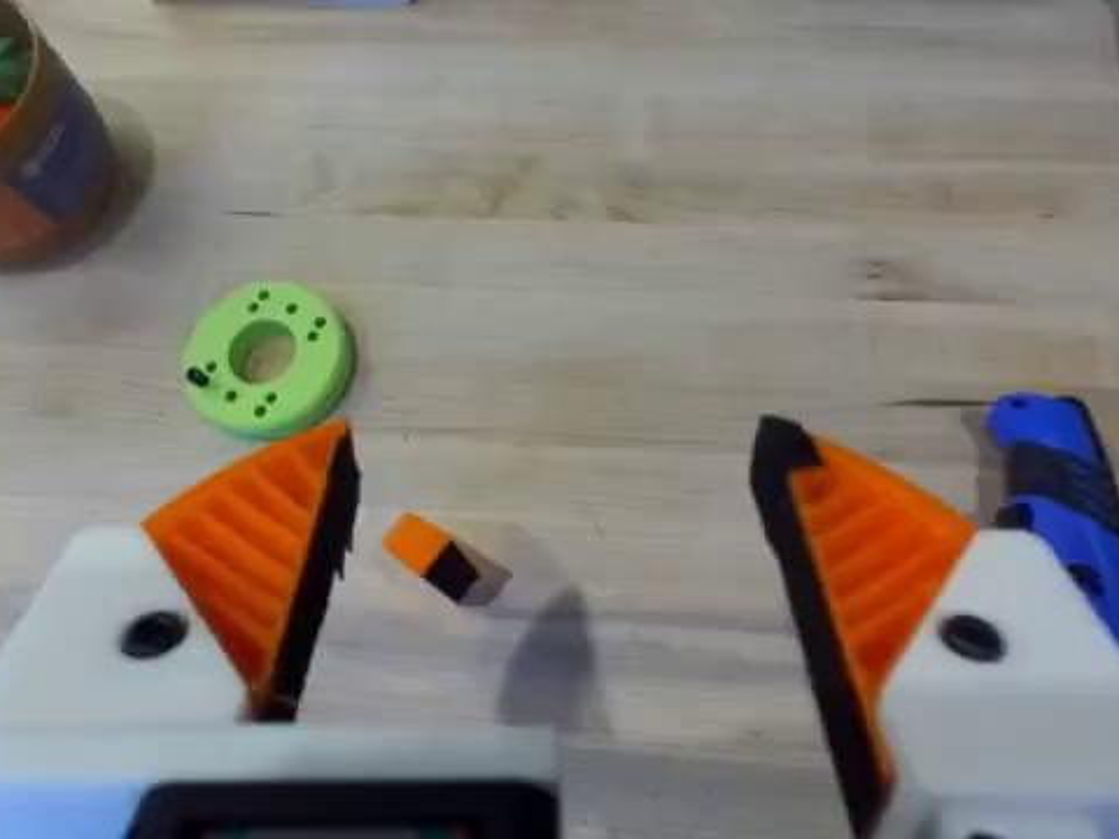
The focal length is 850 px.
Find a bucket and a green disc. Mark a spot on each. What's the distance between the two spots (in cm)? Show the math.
Bucket: pixel (5, 206), depth ≈ 45.6 cm
Green disc: pixel (269, 409), depth ≈ 44.3 cm
Difference in the image plane ≈ 18.2 cm
Depth difference = 45.6 − 44.3 = 1.3 cm
Total distance = √(difference in the image plane² + depth difference²) = √(18.2² + 1.3²) = 18.2 cm
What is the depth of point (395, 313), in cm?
47.9
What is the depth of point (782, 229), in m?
0.48
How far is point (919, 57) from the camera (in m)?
0.51
